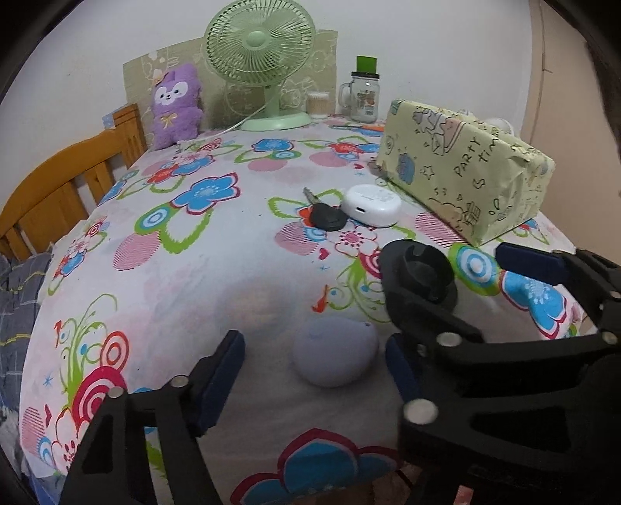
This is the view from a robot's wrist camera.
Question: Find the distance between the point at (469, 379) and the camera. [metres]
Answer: approximately 0.050m

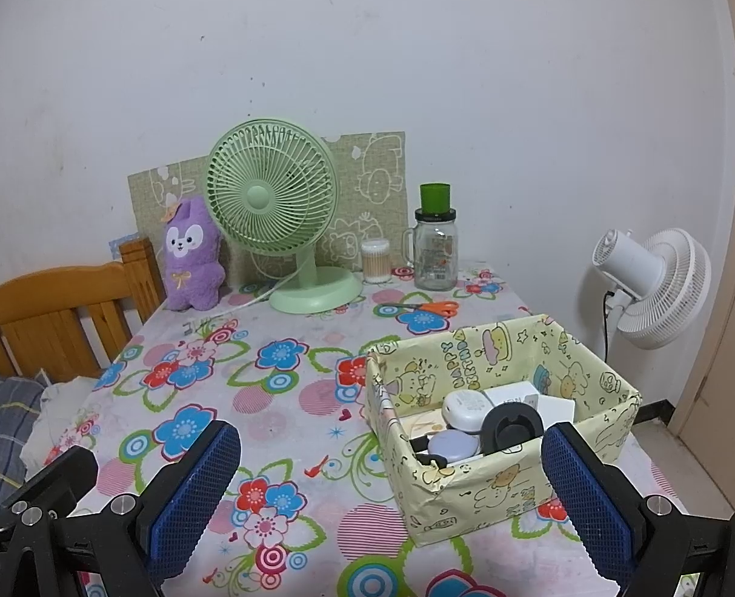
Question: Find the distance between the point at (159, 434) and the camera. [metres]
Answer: approximately 0.376m

